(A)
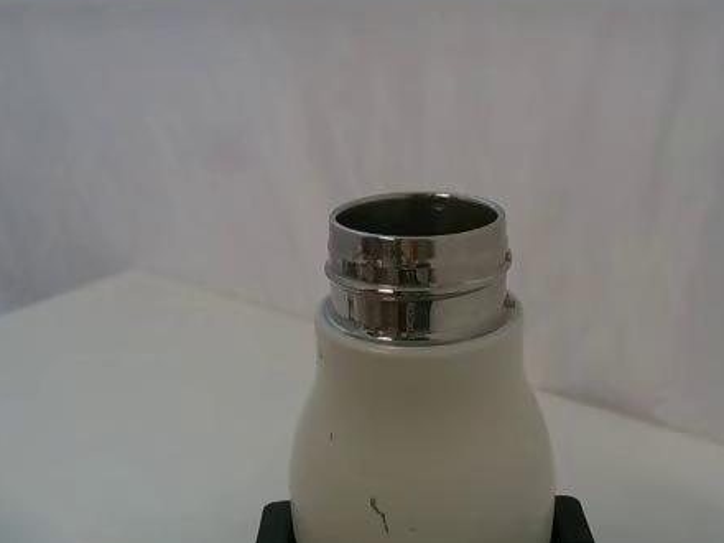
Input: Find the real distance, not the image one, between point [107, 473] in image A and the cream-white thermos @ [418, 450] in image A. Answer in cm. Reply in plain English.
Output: They're about 34.8 centimetres apart.
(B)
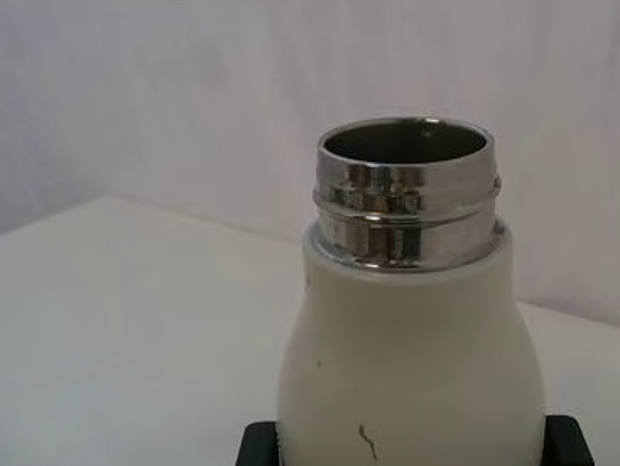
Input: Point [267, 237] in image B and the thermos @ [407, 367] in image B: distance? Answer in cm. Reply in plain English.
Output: Straight line: 51.9 centimetres.
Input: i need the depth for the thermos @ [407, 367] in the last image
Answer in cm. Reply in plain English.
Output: The camera is 13.5 centimetres from the thermos @ [407, 367] in the last image.
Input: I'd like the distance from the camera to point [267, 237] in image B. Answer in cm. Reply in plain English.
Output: Approximately 65.0 centimetres.
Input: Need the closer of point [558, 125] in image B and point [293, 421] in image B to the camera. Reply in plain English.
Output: Going with point [293, 421] in image B.
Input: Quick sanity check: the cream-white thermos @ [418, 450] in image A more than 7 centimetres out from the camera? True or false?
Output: True.
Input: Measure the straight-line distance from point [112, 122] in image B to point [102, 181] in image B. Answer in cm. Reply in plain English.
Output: ~8.4 centimetres
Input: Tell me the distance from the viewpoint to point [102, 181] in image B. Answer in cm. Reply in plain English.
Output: Approximately 77.9 centimetres.
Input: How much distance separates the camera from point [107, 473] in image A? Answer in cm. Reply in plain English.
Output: 41.8 centimetres from the camera.
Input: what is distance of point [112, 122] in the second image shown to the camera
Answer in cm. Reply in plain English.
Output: Close to 72.4 centimetres.
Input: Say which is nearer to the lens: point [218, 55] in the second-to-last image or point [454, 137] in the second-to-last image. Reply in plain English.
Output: Point [454, 137] in the second-to-last image, I think.
